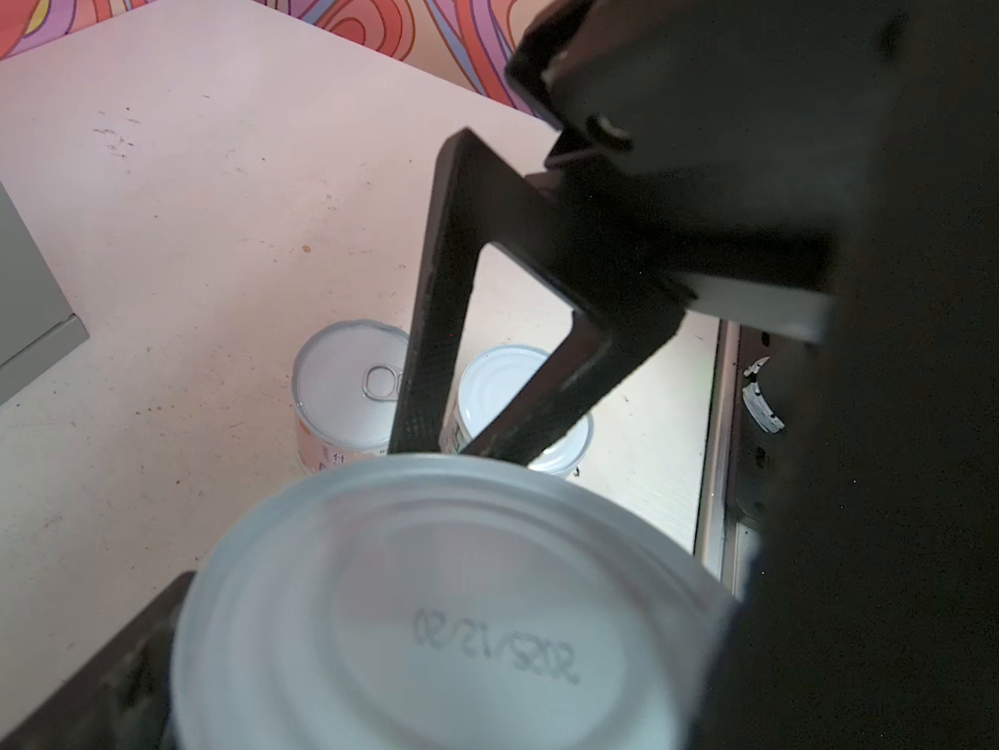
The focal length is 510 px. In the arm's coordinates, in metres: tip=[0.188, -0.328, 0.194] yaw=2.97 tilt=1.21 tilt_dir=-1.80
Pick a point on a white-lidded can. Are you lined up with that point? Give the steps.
White-lidded can: pixel (350, 358)
Where the gripper would land if lowered vertically: (368, 728)
Offset right in the picture ~ -0.025 m
Offset up in the picture ~ 0.144 m
Picture right, in the arm's axes = (cos(yaw), sin(yaw)) = (cos(2.97), sin(2.97)) = (-0.985, 0.171)
Picture up, in the arm's axes = (-sin(yaw), cos(yaw)) = (-0.171, -0.985)
Move = offset right * picture right + offset up * picture up = -0.025 * (-0.985, 0.171) + 0.144 * (-0.171, -0.985) = (0.000, -0.146) m
New position = tip + move = (0.188, -0.328) + (0.000, -0.146) = (0.188, -0.474) m
Length of the move = sqrt(0.000**2 + (-0.146)**2) = 0.146 m
Lined up (within 0.02 m)? 0.146 >= 0.02, so no
